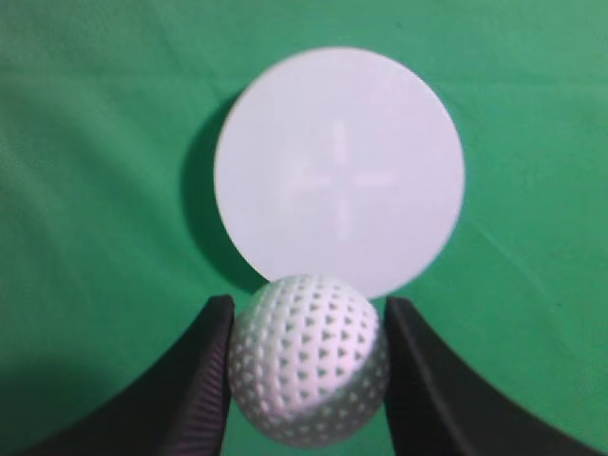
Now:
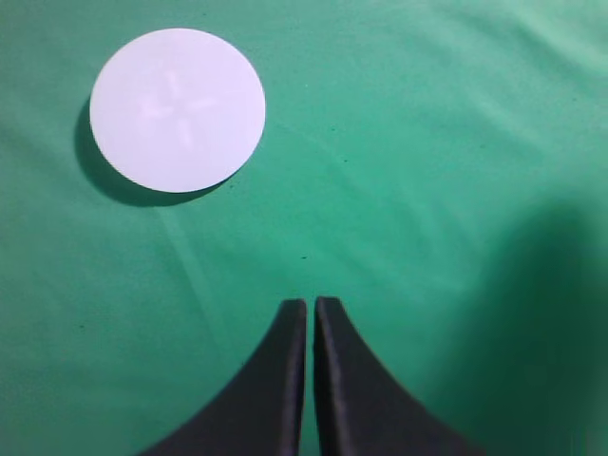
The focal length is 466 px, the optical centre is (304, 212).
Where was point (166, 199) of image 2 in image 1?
hidden
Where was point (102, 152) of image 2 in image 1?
[223, 223]
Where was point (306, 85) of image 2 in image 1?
[531, 180]
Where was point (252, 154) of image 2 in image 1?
[426, 263]
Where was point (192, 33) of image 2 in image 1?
[382, 64]
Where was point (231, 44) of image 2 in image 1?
[433, 87]
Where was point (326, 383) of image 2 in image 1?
on the gripper
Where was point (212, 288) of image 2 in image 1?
hidden
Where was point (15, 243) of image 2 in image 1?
[88, 307]
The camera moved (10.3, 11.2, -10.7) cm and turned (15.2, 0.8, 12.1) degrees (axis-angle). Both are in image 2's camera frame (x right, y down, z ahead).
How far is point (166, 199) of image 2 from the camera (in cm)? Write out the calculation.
Same point in image 1: hidden, so can't triangulate
Depth by eye ≈ 32.4 cm
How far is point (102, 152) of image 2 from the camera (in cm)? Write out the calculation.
Same point in image 1: (223, 223)
Lens distortion: small
Corrected for the turn = (223, 223) rotated by (-15.2, -0.8, -12.1) degrees = (230, 369)
Shift in y = 369 - 152 = 217 px
Pixels from centre = 369 - 212 = 157 px
Depth = (focal length · move down - pixels from centre · move ahead) / shift = (466 · 11.2 - 157 · (-10.7)) / 217 = (5219.2 - (-1679.9)) / 217 = 6899.1 / 217 = 31.8 cm
